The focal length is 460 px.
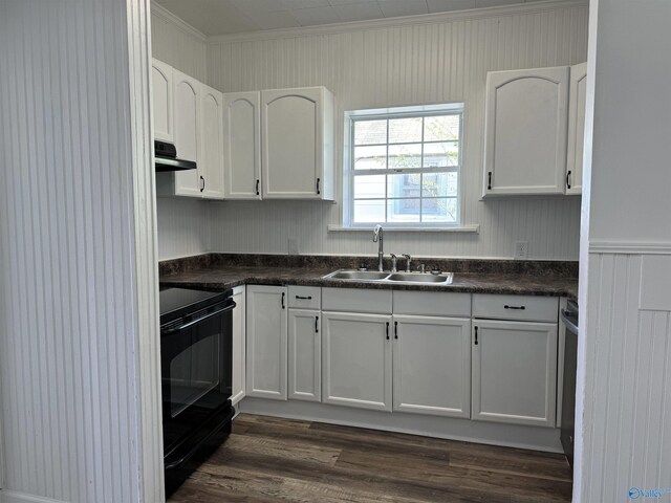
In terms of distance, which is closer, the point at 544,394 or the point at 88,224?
the point at 88,224

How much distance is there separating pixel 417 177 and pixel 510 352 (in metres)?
1.43

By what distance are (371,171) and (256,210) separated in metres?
0.93

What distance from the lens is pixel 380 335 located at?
2.74 m

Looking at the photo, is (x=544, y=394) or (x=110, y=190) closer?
(x=110, y=190)

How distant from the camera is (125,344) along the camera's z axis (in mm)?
1766

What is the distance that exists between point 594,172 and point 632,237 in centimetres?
24

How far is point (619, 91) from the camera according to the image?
1435mm

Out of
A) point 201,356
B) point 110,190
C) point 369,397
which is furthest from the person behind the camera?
point 369,397

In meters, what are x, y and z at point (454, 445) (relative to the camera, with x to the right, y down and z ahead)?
(0.68, 1.11, 2.63)

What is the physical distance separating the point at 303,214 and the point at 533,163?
1619 mm

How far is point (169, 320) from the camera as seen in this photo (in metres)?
2.02

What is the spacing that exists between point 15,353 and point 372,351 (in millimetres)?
1784

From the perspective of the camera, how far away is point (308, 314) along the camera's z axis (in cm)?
284

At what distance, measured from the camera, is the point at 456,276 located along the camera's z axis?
3072mm

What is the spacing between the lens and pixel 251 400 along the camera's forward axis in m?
3.05

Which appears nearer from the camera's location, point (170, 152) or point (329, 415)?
point (170, 152)

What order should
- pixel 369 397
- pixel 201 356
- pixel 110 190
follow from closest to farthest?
pixel 110 190
pixel 201 356
pixel 369 397

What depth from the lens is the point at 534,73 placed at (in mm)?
2711

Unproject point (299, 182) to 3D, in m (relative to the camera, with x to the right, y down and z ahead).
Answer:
(-0.25, -0.47, 3.18)

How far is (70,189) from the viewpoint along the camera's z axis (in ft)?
5.87

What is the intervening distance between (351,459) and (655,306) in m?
1.66

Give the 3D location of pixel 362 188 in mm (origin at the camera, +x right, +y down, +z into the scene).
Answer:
(203, -481, 3482)
